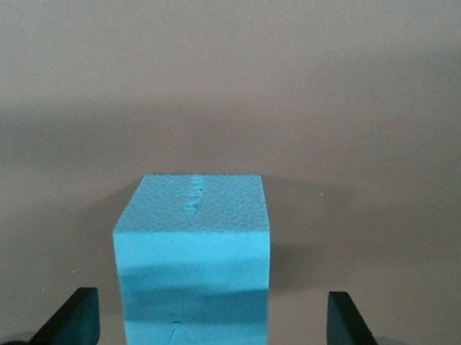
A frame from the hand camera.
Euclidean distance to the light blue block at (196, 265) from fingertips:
34 mm
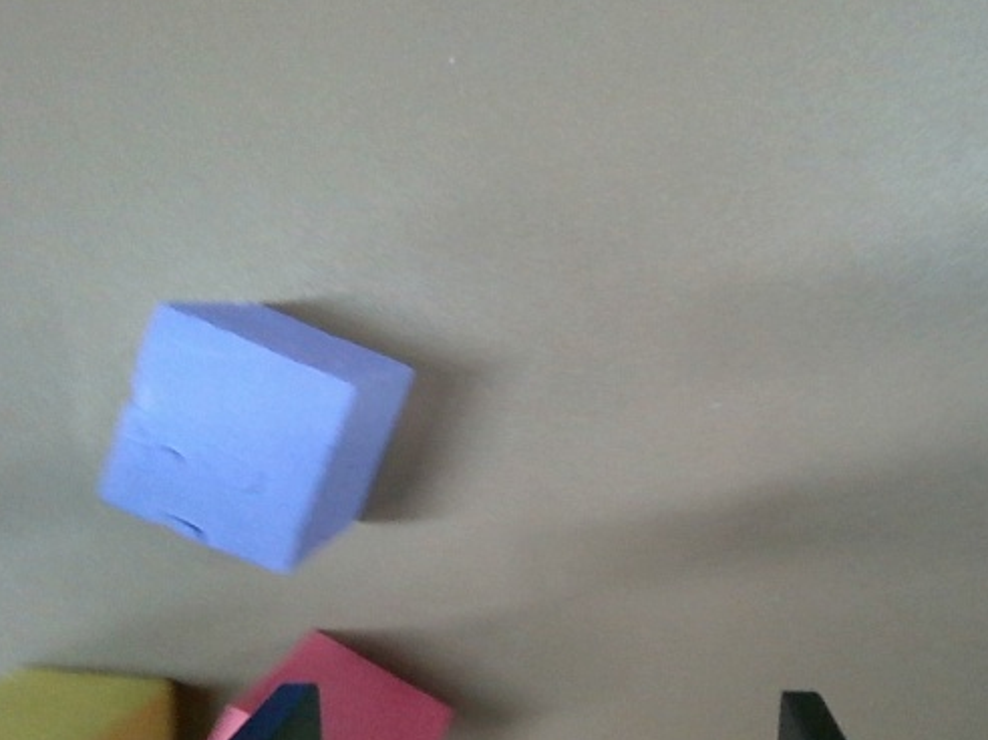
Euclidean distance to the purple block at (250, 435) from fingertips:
118 mm
